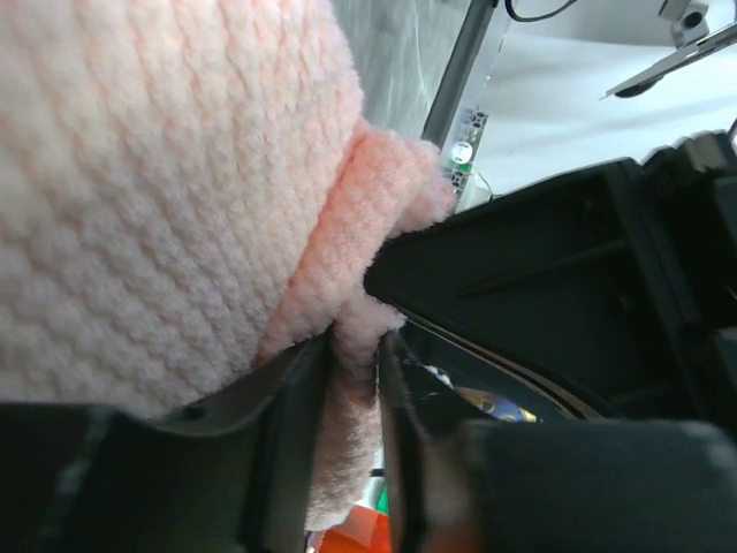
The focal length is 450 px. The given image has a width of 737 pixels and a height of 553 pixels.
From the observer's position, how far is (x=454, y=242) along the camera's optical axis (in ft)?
0.462

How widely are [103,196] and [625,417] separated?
12.6 centimetres

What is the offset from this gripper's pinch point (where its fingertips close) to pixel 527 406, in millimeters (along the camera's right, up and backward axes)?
(424, -311, -1014)

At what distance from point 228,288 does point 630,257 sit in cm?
10.3

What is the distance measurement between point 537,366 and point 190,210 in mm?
100

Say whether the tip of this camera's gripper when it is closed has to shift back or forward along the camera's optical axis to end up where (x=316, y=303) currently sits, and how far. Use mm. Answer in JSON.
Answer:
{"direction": "back", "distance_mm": 24}

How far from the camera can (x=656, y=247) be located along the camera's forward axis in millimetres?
117

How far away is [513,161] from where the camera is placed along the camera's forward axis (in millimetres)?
1683

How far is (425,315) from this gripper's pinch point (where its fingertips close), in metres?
0.027

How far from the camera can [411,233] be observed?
0.468ft

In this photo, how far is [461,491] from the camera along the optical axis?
40mm

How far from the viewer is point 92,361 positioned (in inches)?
2.61

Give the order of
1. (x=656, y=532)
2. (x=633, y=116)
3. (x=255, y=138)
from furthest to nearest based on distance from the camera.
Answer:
(x=633, y=116), (x=255, y=138), (x=656, y=532)

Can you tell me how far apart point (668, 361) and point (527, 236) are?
49mm

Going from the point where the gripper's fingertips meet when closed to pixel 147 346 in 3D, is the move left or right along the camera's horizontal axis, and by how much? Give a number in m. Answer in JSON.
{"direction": "left", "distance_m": 0.033}

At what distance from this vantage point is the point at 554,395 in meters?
0.137

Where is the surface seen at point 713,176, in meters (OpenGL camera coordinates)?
(0.083, 0.024, -0.106)

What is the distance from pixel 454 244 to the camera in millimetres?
141

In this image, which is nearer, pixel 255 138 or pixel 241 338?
pixel 255 138

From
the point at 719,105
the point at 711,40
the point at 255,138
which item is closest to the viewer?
the point at 255,138

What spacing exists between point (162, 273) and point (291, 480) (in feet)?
0.182

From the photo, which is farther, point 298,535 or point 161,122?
point 298,535

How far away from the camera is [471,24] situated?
1.105 feet

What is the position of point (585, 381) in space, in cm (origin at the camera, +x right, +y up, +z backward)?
(6.1, -2.9, -12.5)

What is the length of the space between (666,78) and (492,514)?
1391 millimetres

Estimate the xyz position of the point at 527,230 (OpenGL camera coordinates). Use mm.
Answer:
(49, 15, -137)

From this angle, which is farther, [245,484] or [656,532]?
[245,484]
